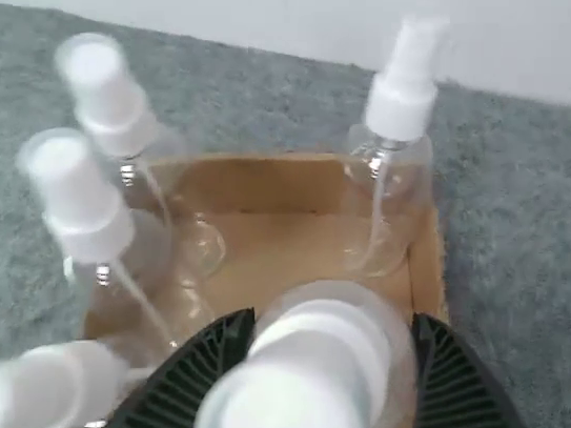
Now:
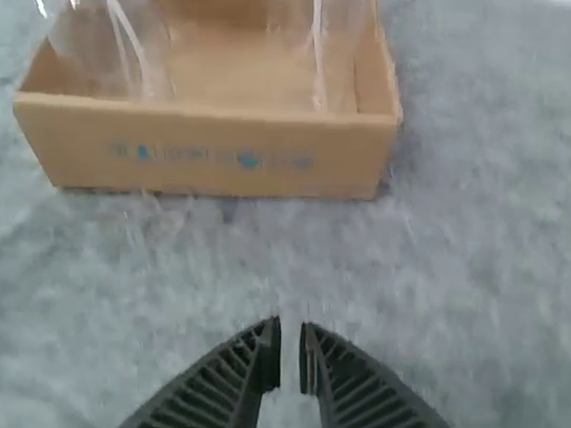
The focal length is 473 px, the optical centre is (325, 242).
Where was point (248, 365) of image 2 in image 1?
on the gripper
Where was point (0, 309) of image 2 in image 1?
out of view
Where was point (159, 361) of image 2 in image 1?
out of view
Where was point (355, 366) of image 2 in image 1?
on the gripper
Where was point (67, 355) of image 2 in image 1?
out of view
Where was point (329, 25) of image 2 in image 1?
[395, 225]
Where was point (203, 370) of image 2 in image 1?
on the gripper
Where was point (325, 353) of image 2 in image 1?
on the gripper
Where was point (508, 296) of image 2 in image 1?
out of view
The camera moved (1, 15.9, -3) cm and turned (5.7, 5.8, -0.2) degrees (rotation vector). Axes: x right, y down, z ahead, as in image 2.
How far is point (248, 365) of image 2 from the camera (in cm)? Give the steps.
Match in image 1: it moves with the camera, so can't triangulate
Depth by eye ≈ 11.1 cm
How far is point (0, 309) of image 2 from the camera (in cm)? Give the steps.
Match in image 1: out of view, so can't triangulate
Depth by eye ≈ 20.5 cm
